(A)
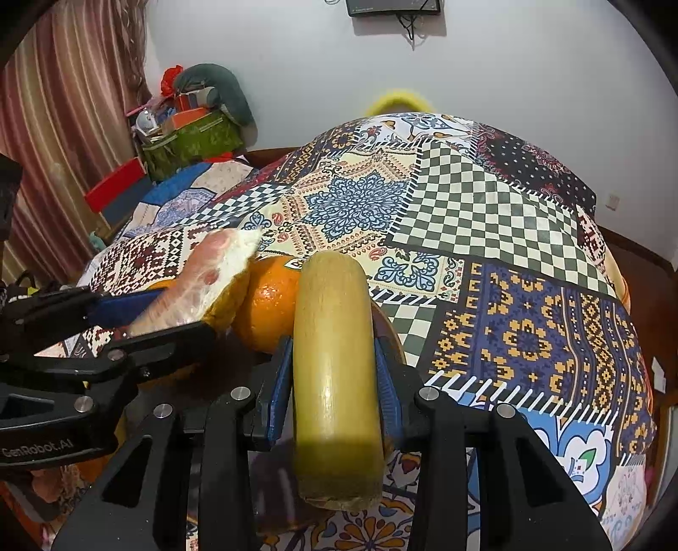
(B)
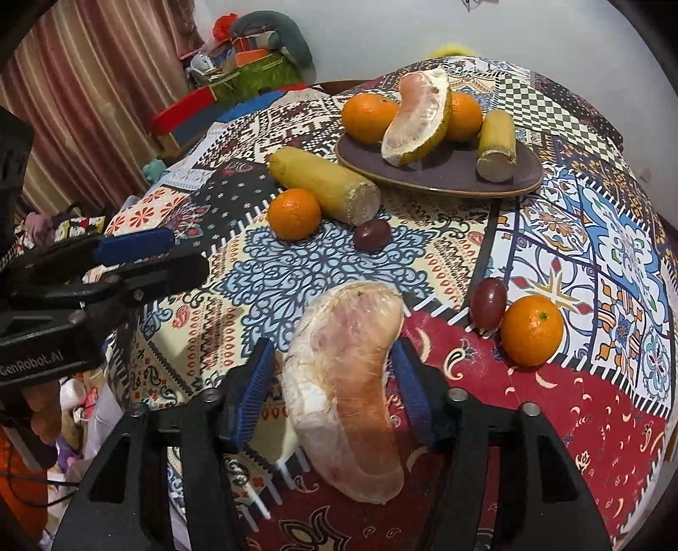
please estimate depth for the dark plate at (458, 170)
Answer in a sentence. The dark plate at (458, 170) has a depth from the camera of 18.9 cm.
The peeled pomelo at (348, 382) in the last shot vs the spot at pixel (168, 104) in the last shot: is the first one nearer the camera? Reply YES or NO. YES.
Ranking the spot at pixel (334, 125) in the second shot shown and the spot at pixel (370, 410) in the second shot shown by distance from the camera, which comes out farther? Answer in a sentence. Looking at the spot at pixel (334, 125) in the second shot shown and the spot at pixel (370, 410) in the second shot shown, the one further back is the spot at pixel (334, 125) in the second shot shown.
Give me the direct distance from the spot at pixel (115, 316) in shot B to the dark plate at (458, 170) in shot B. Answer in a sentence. The vector from the spot at pixel (115, 316) in shot B to the dark plate at (458, 170) in shot B has a length of 24.6 cm.
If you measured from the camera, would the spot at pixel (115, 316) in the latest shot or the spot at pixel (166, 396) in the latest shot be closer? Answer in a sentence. Weighing the spot at pixel (115, 316) in the latest shot against the spot at pixel (166, 396) in the latest shot for camera distance, the nearer is the spot at pixel (115, 316) in the latest shot.
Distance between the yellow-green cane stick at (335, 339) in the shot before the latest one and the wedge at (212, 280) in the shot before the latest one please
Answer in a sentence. The real-world distance between the yellow-green cane stick at (335, 339) in the shot before the latest one and the wedge at (212, 280) in the shot before the latest one is approximately 7.0 cm.
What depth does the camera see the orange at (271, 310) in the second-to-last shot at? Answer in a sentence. Measured from the camera, the orange at (271, 310) in the second-to-last shot is 13.8 cm away.
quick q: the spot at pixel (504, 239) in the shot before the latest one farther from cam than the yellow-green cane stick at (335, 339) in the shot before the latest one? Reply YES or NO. YES.
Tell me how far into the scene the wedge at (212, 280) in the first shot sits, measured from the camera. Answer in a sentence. The camera sees the wedge at (212, 280) in the first shot at a depth of 12.3 cm.
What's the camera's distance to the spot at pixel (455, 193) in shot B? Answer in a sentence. Measured from the camera, the spot at pixel (455, 193) in shot B is 14.2 cm away.
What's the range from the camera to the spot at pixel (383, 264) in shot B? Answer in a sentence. The distance from the camera to the spot at pixel (383, 264) in shot B is 15.2 cm.
